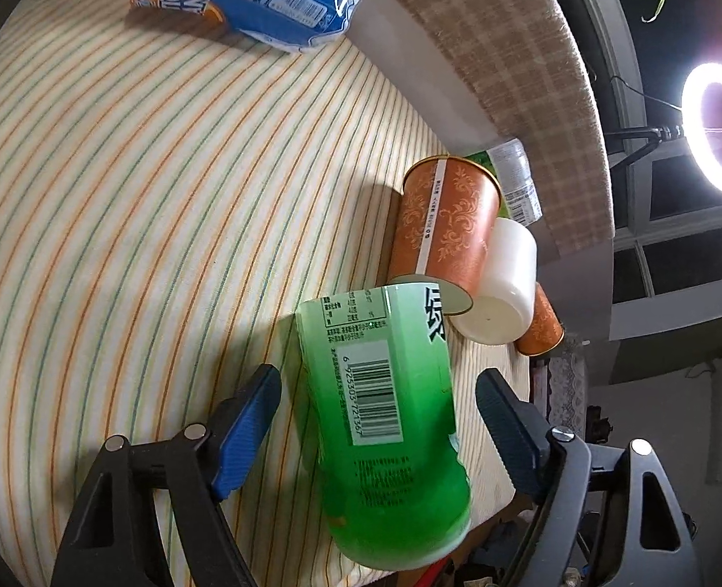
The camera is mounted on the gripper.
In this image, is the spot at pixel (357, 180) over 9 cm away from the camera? Yep.
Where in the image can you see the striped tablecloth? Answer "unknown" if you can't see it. (150, 200)
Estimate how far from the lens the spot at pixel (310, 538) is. 10.9 cm.
